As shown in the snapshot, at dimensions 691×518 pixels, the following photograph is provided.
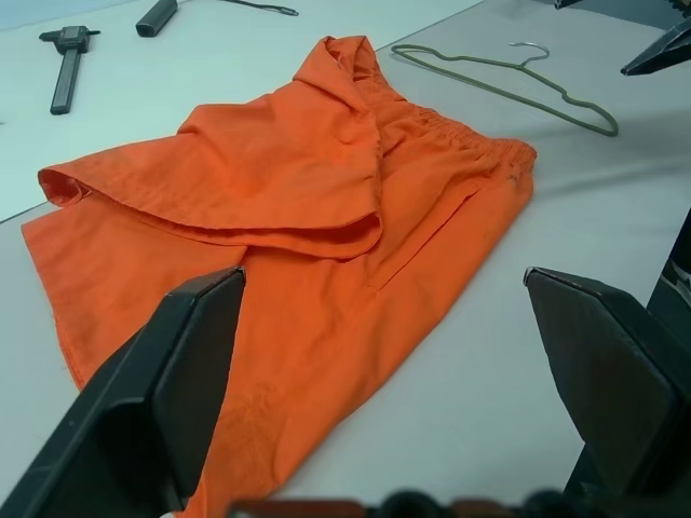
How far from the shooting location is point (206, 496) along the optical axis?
170mm

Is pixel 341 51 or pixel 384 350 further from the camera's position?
pixel 341 51

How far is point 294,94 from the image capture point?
0.40 meters

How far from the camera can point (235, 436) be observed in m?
0.19

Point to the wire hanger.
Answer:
(507, 81)

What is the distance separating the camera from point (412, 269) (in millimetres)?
271

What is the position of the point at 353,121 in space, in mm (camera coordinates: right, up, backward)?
(9, 121, -368)

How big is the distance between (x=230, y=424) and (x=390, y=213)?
0.17 m

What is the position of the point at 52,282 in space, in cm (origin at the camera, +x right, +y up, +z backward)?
(-17.3, -1.3, -25.0)

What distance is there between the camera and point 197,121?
1.110 feet

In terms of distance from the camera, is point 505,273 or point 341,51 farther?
point 341,51

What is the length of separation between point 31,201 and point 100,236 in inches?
3.69

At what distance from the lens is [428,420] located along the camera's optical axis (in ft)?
0.69

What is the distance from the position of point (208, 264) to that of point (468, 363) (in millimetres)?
163

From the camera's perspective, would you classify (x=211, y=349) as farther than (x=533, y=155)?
No

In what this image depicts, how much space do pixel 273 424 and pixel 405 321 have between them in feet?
0.30

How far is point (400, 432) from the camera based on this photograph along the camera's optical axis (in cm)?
20.5

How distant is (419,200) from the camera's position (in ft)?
1.01
